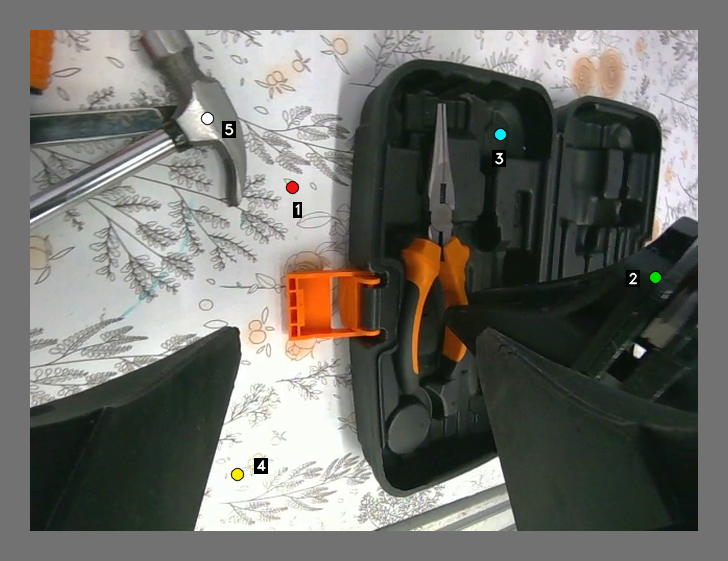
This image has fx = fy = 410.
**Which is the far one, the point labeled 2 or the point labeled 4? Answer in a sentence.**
Seen from the camera, of the point labeled 2 and the point labeled 4 the further one is the point labeled 4.

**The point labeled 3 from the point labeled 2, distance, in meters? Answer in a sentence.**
The vector from the point labeled 3 to the point labeled 2 has a length of 0.17m.

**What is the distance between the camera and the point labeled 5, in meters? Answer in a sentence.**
Along the camera's viewing axis, the point labeled 5 is 0.17m out.

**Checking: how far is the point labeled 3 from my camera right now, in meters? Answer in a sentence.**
The photo places the point labeled 3 at a depth of 0.28m.

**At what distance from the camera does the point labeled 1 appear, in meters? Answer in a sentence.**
From the look of it, the point labeled 1 is 0.21m from the camera.

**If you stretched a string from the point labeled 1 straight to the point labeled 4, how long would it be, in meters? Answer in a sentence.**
Going straight from the point labeled 1 to the point labeled 4 covers 0.16m.

